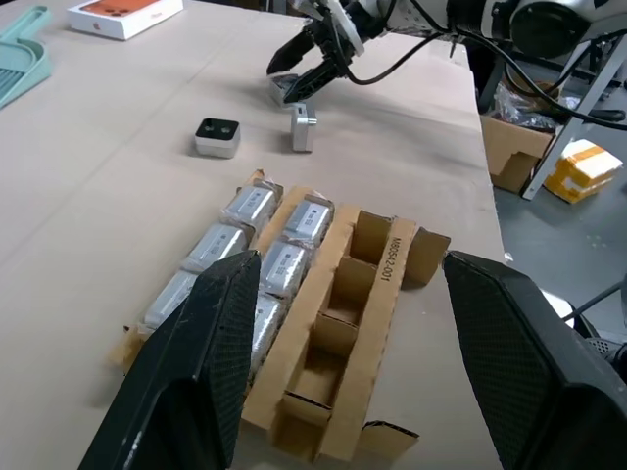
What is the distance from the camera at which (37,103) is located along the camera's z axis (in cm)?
44.0

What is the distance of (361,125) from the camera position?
18.26 inches

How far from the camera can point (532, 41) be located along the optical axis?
1.138ft

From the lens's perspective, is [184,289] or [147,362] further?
[184,289]

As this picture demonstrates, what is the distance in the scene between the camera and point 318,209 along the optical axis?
0.284m

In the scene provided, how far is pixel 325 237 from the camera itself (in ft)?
0.910

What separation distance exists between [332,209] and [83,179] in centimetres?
24.0

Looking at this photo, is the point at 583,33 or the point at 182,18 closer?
the point at 583,33

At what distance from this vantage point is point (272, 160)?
0.403m

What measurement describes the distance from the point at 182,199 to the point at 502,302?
32.1cm

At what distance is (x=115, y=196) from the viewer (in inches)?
13.60

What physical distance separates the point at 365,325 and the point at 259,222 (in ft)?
0.346

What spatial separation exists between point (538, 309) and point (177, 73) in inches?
21.91

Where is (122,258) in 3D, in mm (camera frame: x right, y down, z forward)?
(-148, 16, 299)

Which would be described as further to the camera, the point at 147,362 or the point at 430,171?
the point at 430,171

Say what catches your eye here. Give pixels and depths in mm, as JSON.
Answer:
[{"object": "tray", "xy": [392, 264], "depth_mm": 267}]

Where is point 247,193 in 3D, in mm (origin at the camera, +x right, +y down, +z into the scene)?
(-50, -33, 292)

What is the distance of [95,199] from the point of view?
340mm
